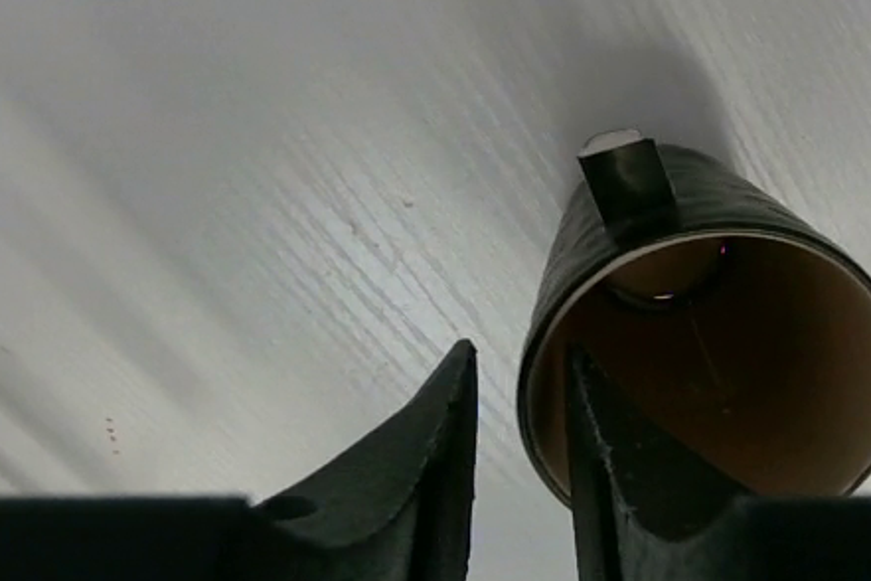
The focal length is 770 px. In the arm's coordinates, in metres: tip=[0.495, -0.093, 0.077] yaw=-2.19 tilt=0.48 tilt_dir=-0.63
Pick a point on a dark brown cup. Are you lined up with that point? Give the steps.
Dark brown cup: at (731, 321)
Where the gripper would land: (518, 232)
Offset right in the image ~ 0.051 m
Offset up in the image ~ -0.011 m
Image right, in the arm's axes = (cos(yaw), sin(yaw)) = (cos(-2.19), sin(-2.19)) = (-0.580, -0.814)
Image up, in the arm's axes = (-sin(yaw), cos(yaw)) = (0.814, -0.580)
Move = offset right * image right + offset up * image up = 0.051 * (-0.580, -0.814) + (-0.011) * (0.814, -0.580) = (-0.039, -0.035) m
New position = tip + move = (0.495, -0.093) + (-0.039, -0.035) = (0.456, -0.128) m
Distance to move = sqrt((-0.039)**2 + (-0.035)**2) = 0.052 m
Lined up (within 0.02 m)? 0.052 >= 0.02, so no
